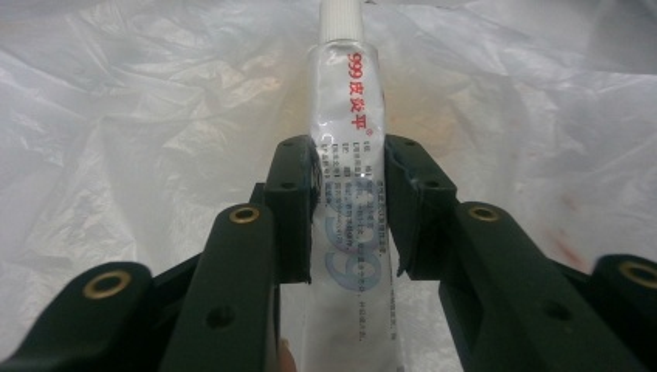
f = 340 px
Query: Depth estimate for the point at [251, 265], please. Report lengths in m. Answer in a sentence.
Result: The image puts the point at [251, 265] at a depth of 0.062 metres.
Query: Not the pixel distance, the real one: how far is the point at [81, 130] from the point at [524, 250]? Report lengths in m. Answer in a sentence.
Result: Measured point to point, the point at [81, 130] and the point at [524, 250] are 0.218 metres apart.
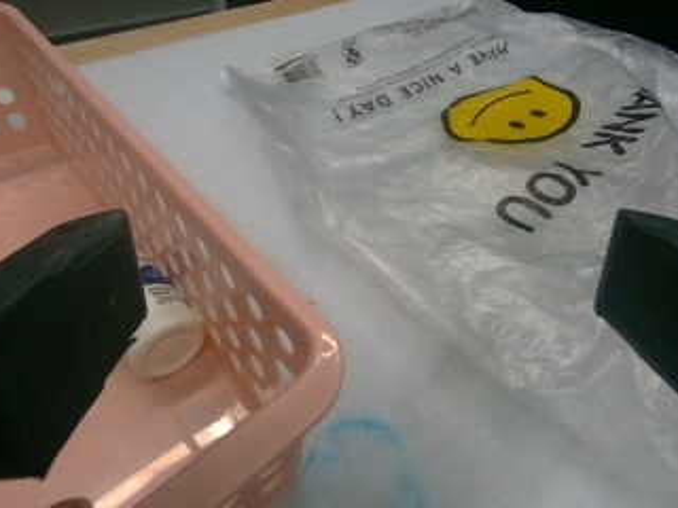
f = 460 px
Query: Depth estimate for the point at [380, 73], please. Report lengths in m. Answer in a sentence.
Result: The image puts the point at [380, 73] at a depth of 0.390 metres.
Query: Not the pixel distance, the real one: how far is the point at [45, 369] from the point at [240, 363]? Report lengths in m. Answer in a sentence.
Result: Measured point to point, the point at [45, 369] and the point at [240, 363] are 0.112 metres apart.
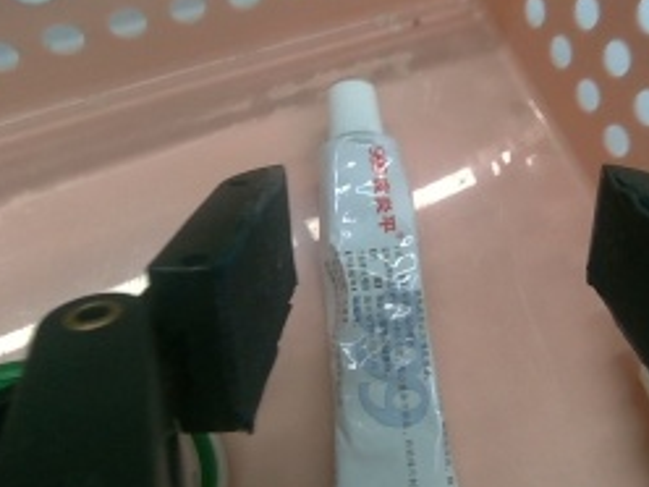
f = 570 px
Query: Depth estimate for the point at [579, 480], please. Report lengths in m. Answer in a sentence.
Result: The image puts the point at [579, 480] at a depth of 0.133 metres.
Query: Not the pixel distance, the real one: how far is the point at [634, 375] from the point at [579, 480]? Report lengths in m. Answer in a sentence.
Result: Measured point to point, the point at [634, 375] and the point at [579, 480] are 0.032 metres apart.
